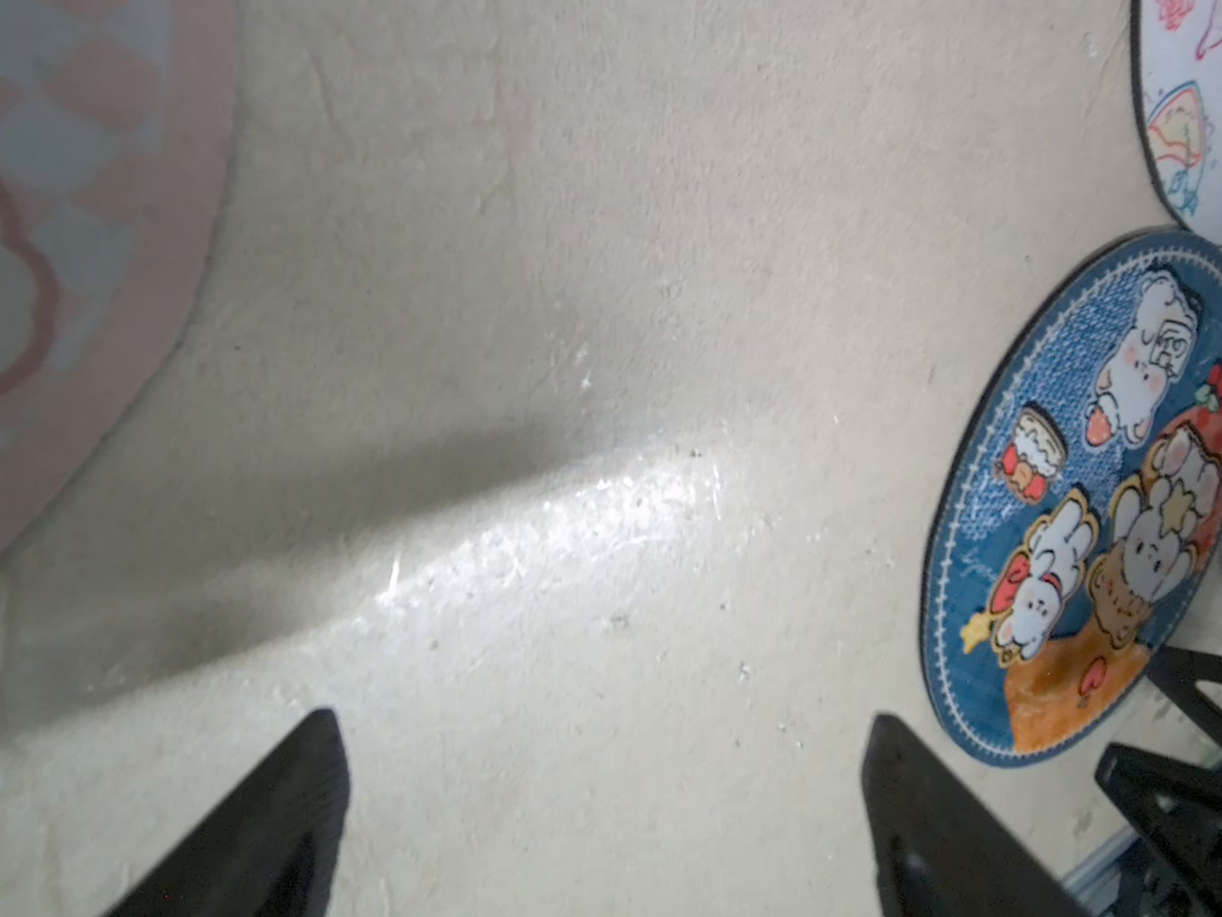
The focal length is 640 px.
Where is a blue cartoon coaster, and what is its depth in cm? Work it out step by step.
Location: (1094, 475)
Edges: (988, 762), (1185, 233)
Span in pixels = √((1185 − 988)² + (762 − 233)²) = 564 px
Real span ≈ 17.6 cm
Depth = focal length × real span ÷ span in pixels = 640 × 17.6 ÷ 564 = 20.0 cm
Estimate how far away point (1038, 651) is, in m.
0.22
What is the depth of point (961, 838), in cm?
7.1
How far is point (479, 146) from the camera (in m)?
0.11
